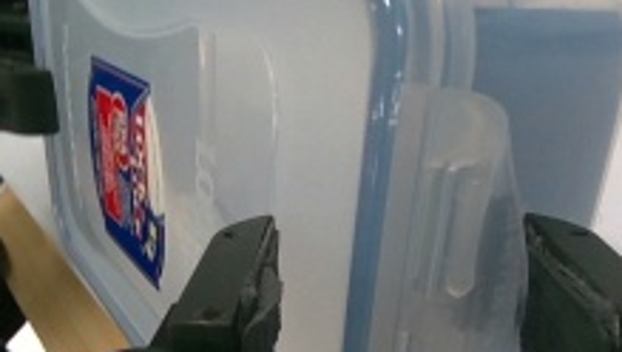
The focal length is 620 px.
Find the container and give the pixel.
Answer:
(313,174)

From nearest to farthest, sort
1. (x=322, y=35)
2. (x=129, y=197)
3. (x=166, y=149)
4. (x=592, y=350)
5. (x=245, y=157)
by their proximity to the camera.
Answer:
(x=592, y=350) < (x=322, y=35) < (x=245, y=157) < (x=166, y=149) < (x=129, y=197)

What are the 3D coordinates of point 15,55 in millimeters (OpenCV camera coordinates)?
(-121, -49, 265)

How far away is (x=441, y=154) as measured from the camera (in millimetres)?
85

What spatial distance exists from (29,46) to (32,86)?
0.191 feet

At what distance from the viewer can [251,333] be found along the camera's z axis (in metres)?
0.073

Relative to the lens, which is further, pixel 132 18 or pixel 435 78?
pixel 132 18

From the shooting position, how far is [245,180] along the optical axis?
0.451 ft

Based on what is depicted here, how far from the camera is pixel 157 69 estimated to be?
17.6 centimetres

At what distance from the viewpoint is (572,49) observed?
10.5cm

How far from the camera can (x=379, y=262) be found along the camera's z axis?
85mm

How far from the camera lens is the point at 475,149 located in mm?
87

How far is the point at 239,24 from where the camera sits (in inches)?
4.78

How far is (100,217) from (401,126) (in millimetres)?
181

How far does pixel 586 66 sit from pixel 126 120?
140 mm

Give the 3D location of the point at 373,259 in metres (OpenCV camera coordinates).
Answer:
(0.009, 0.012, 0.085)

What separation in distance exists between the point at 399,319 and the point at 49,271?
0.328 meters

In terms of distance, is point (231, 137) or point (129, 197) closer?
point (231, 137)
